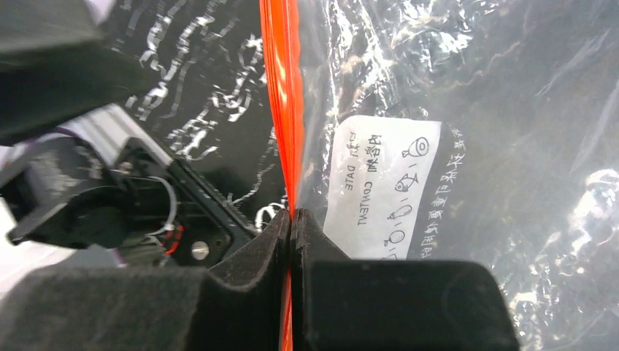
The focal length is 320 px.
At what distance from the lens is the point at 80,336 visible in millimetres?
29

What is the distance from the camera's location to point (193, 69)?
36.8 centimetres

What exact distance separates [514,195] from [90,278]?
0.276 m

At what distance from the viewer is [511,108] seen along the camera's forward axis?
24.7 cm

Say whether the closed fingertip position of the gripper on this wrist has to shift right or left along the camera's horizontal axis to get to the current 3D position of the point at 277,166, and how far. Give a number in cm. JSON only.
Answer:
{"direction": "left", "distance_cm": 2.5}

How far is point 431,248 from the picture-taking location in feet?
0.859

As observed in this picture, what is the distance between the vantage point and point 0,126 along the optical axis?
13.7 cm

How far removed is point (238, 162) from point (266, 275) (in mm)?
272

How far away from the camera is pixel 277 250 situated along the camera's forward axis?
9.8 centimetres

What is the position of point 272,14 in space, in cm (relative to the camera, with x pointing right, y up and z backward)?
(-1.5, 6.6, -12.7)

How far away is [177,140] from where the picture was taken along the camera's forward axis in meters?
0.369

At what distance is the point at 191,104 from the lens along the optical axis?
1.198 ft

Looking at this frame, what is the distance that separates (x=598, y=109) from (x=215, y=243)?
1.144 feet

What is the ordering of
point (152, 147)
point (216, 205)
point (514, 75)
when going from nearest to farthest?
point (514, 75)
point (216, 205)
point (152, 147)

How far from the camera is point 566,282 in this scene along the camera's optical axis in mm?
225

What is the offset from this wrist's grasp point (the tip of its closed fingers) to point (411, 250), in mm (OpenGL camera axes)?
(95, -44, -120)

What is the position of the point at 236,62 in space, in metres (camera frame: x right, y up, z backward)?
(-0.080, 0.127, -0.346)

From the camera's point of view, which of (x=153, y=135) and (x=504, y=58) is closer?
(x=504, y=58)

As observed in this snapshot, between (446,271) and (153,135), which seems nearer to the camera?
(446,271)

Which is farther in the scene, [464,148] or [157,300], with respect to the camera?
[464,148]

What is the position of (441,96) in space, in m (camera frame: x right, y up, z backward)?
(0.113, 0.071, -0.270)

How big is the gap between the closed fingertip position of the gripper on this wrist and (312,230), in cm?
4.0

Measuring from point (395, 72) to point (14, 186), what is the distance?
12.68 inches

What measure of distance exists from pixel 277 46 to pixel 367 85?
0.591 ft

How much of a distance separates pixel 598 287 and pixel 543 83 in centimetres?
15.1

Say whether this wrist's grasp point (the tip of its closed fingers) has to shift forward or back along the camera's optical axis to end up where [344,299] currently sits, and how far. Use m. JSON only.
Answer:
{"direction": "back", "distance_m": 0.116}

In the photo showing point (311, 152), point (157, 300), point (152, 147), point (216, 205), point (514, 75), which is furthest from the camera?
point (152, 147)
